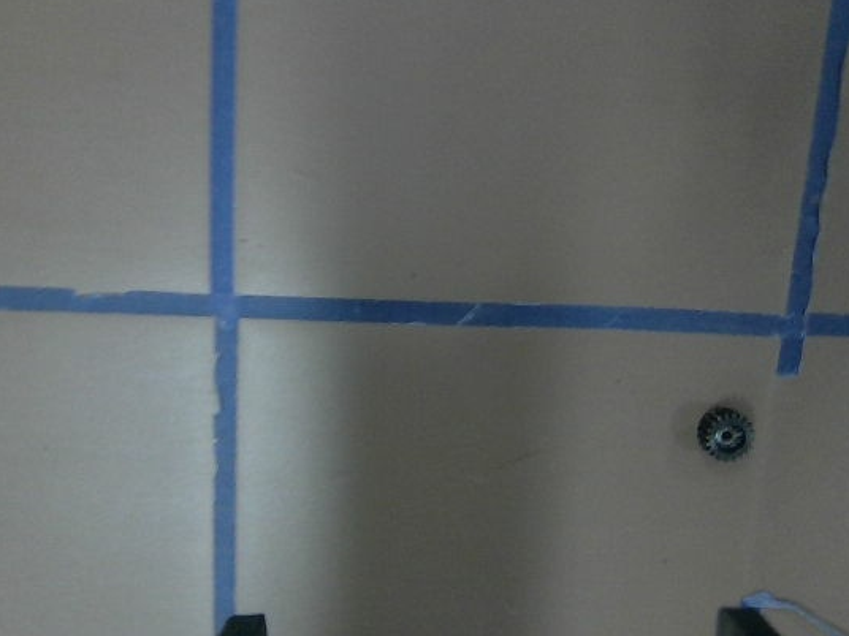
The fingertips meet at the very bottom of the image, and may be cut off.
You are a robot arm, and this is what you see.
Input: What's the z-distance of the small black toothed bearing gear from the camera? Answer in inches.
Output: The distance from the camera to the small black toothed bearing gear comes out to 12.4 in.
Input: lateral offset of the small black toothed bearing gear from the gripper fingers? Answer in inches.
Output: Lining my fingers up with the small black toothed bearing gear takes a sideways move of 4.4 in right.
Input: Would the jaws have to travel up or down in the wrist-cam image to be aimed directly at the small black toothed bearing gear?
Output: In the gripper's camera frame, the direction toward the small black toothed bearing gear is up.
